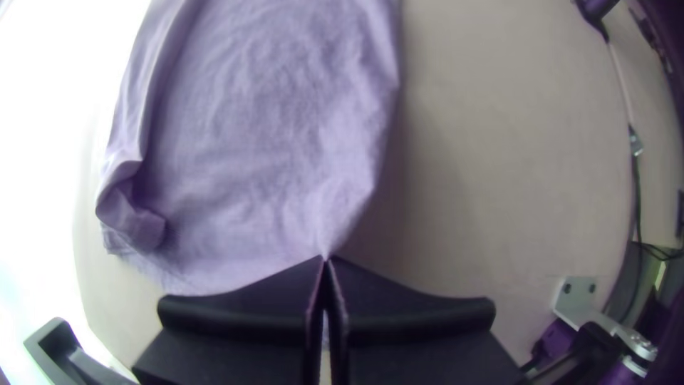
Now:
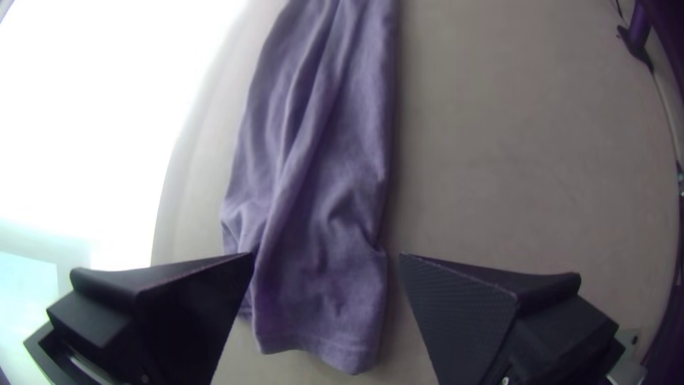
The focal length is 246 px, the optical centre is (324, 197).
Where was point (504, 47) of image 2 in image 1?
out of view
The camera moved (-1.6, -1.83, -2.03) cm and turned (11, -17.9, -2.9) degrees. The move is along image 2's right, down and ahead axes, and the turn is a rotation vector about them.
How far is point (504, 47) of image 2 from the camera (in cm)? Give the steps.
Match in image 1: out of view, so can't triangulate
Depth by eye ≈ 14.1 cm
